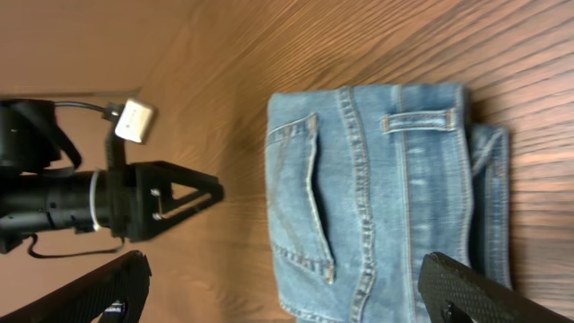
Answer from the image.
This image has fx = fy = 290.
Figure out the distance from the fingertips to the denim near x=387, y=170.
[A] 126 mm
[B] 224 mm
A

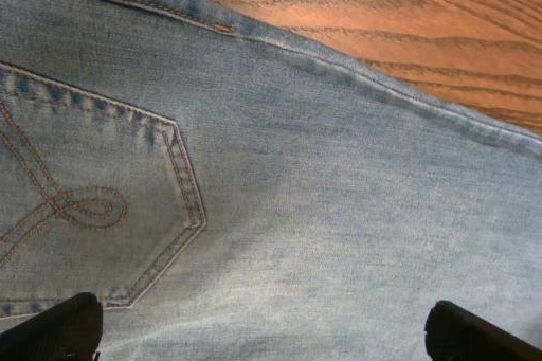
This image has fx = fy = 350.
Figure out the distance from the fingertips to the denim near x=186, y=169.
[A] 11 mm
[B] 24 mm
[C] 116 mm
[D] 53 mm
C

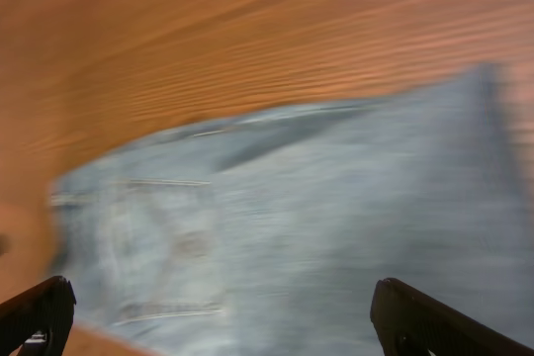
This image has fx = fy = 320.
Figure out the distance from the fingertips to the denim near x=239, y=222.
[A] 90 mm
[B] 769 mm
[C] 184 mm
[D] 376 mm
C

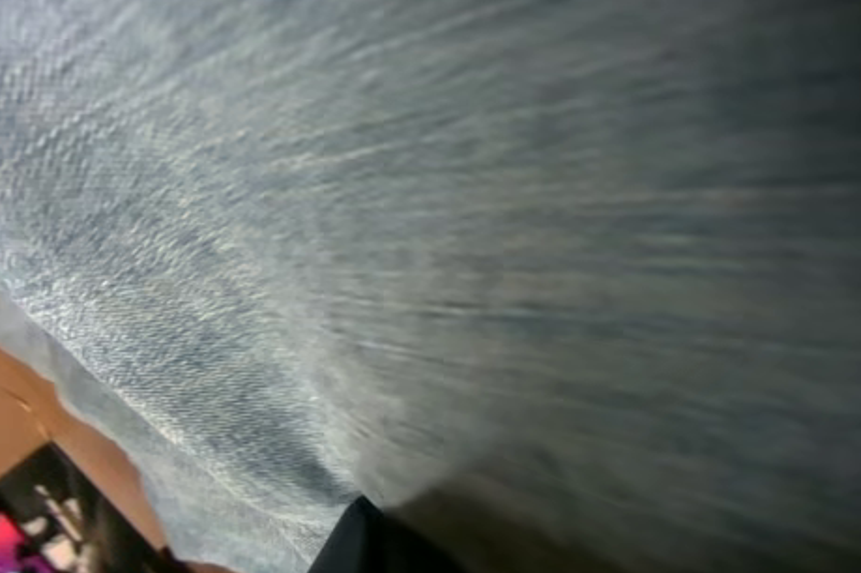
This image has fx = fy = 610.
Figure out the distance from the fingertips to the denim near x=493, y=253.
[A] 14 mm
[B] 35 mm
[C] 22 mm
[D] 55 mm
D

